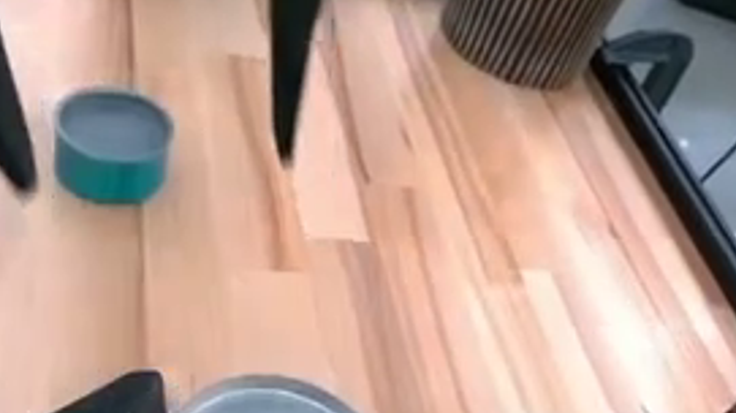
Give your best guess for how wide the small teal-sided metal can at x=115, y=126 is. ~6 cm
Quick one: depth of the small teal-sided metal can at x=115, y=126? ~50 cm
